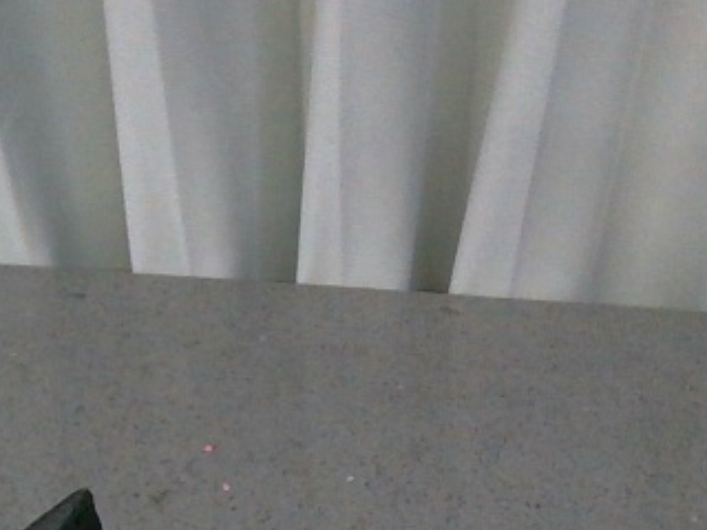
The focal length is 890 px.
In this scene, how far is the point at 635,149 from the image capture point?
0.636m

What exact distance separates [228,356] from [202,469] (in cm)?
11.7

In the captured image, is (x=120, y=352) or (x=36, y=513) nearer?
(x=36, y=513)

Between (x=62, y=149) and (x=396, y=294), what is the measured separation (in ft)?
0.902

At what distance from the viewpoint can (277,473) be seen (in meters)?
0.493

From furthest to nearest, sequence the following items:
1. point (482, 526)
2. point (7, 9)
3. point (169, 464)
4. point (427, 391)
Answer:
point (7, 9)
point (427, 391)
point (169, 464)
point (482, 526)

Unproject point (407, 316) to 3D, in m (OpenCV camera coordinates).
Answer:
(0.040, 0.039, 0.656)

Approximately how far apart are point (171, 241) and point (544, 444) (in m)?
0.324

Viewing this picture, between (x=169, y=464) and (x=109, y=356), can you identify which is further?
(x=109, y=356)

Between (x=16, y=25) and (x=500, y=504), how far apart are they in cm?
45.0

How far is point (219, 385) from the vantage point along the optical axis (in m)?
0.570

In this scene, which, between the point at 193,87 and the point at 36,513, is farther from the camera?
the point at 193,87

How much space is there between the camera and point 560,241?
2.181ft

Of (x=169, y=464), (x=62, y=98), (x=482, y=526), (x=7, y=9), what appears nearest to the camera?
(x=482, y=526)

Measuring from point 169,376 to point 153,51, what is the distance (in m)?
0.211

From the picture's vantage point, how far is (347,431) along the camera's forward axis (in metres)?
0.530

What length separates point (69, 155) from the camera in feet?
2.241

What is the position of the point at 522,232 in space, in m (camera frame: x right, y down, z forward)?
(0.126, -0.023, 0.659)

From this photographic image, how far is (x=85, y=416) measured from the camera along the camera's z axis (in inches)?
21.14

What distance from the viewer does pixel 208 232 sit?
68.3 cm

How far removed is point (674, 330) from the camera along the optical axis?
0.646 m

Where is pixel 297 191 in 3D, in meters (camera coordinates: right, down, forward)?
(-0.043, -0.056, 0.687)

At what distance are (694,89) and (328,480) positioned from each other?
0.364 m
